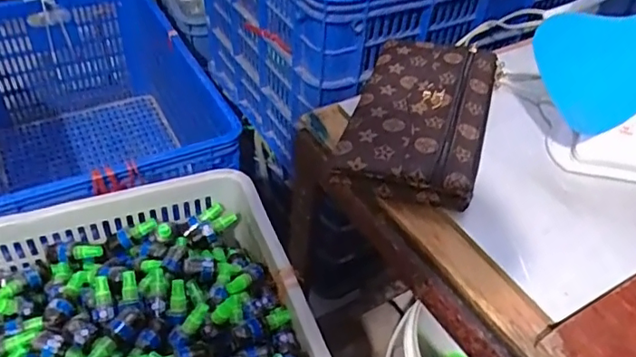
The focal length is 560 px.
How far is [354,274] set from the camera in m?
1.011

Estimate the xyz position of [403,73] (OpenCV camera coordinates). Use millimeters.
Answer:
(84, -102, 544)

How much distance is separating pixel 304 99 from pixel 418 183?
12.78 inches

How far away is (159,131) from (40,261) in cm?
66.1

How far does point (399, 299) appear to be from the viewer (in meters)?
0.918

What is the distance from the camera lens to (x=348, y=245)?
948mm

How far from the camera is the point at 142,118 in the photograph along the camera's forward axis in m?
1.367

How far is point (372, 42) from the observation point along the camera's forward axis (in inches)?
26.70

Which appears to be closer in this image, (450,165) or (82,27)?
(450,165)

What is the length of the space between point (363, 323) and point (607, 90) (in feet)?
1.904

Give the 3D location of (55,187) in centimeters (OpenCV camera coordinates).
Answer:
(-37.4, 1.2, 79.4)

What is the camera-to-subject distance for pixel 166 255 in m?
0.753

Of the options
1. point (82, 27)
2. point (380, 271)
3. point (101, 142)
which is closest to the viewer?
point (380, 271)

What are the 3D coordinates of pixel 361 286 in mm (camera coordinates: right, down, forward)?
(82, 201, 1034)

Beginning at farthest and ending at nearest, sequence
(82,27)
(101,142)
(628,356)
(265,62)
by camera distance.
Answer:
(101,142) → (82,27) → (265,62) → (628,356)

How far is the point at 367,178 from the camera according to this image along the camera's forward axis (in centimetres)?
45.8

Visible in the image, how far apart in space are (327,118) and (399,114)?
10.0cm

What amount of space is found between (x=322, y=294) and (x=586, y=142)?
2.019ft

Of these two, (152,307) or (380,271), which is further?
(380,271)

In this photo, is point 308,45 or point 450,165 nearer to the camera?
point 450,165

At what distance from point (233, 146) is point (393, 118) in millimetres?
445

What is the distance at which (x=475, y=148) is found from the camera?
1.591 ft

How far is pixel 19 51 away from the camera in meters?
1.216
